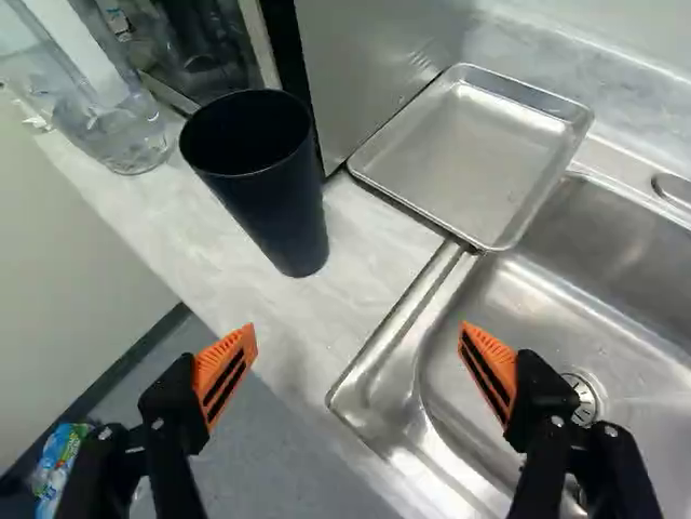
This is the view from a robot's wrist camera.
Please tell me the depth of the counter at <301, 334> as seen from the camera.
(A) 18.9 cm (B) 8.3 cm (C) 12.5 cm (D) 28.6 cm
(D) 28.6 cm
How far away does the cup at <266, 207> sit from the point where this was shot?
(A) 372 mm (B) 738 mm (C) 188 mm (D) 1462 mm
(C) 188 mm
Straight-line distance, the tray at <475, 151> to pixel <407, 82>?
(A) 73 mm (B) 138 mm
(B) 138 mm
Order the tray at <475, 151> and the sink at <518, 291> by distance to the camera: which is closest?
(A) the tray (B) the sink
(A) the tray
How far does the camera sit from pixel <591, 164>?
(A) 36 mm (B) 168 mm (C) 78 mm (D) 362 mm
(D) 362 mm
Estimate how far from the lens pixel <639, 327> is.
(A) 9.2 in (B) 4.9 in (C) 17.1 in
(C) 17.1 in
